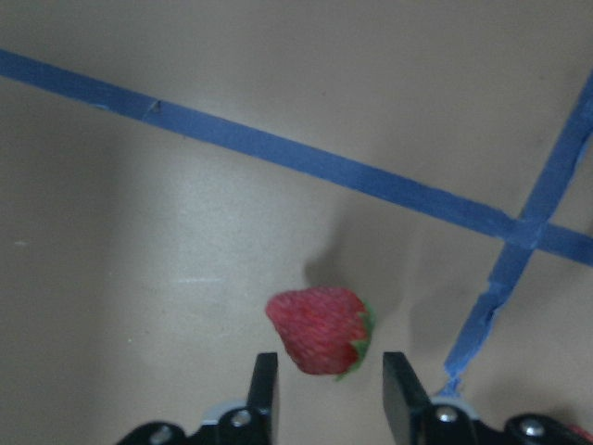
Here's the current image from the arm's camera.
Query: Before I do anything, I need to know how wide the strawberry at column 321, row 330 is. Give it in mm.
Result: 33 mm.
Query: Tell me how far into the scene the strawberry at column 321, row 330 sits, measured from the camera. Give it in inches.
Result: 5.6 in.
